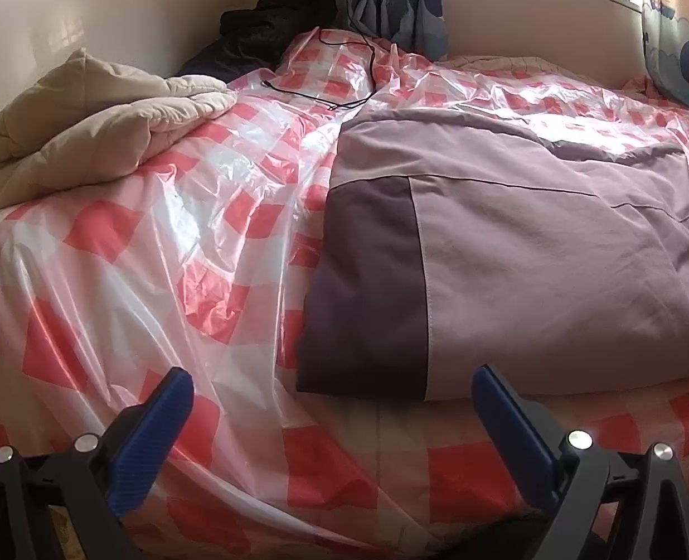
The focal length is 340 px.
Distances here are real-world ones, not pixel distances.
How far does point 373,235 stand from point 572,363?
0.170m

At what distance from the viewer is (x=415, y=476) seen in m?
0.184

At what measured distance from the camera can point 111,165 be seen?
0.245 metres

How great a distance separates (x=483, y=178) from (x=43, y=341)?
1.222 feet

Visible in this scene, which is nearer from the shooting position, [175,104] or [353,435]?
[353,435]

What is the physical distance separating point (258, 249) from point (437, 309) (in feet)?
0.588

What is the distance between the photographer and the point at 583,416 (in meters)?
0.186

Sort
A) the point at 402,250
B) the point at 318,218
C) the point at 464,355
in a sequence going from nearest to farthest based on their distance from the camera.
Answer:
1. the point at 464,355
2. the point at 402,250
3. the point at 318,218

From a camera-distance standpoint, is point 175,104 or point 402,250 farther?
point 175,104

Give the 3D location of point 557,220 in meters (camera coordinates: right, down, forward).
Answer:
(0.172, -0.047, 0.236)

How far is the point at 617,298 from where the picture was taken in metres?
0.187

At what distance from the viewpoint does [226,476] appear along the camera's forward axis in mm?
178

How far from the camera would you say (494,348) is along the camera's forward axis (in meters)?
0.186

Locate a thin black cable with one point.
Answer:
(372,66)

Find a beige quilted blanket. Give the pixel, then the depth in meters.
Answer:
[85,136], 0.214 meters

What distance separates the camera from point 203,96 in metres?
0.378

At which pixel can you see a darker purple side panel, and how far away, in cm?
(372, 291), 22.7 cm

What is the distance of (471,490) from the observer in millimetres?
172

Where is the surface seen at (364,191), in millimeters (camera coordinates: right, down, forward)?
(18, -78, 295)

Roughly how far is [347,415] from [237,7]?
4.328ft
